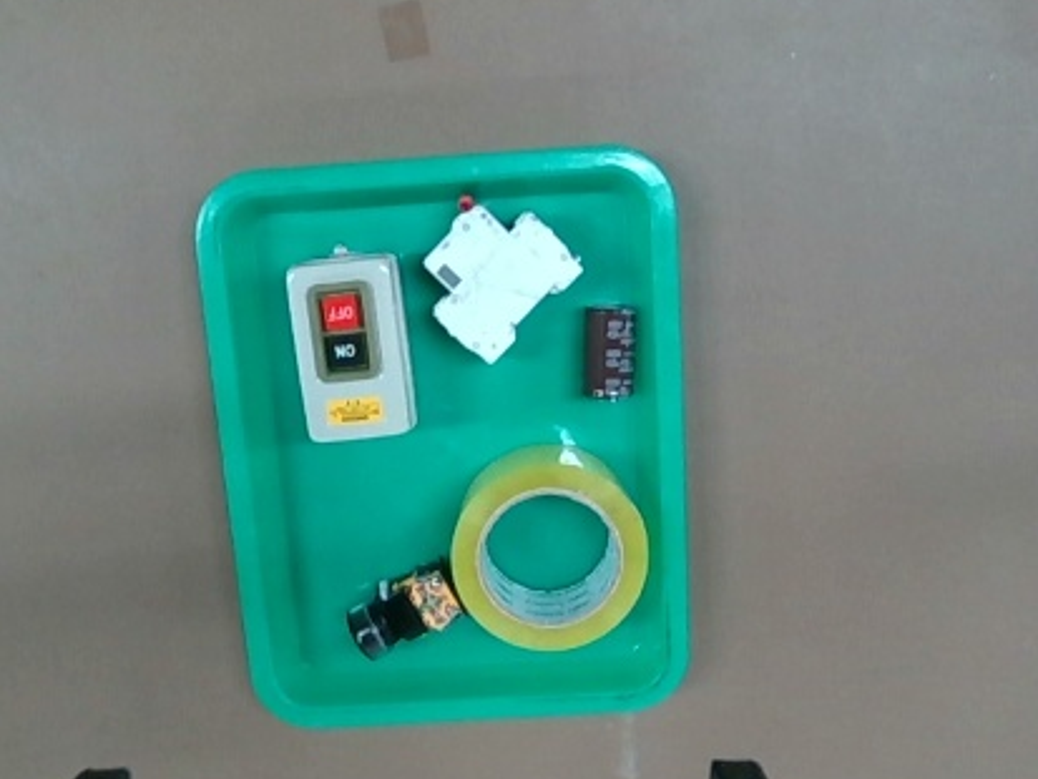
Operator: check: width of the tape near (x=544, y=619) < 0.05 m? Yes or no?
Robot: No.
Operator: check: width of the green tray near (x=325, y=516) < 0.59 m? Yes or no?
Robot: Yes.
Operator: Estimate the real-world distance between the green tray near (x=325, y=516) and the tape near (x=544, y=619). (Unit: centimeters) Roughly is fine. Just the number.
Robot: 15
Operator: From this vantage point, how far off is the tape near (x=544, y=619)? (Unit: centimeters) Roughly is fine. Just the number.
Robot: 56
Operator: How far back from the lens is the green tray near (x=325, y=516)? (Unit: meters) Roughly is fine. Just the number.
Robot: 0.59
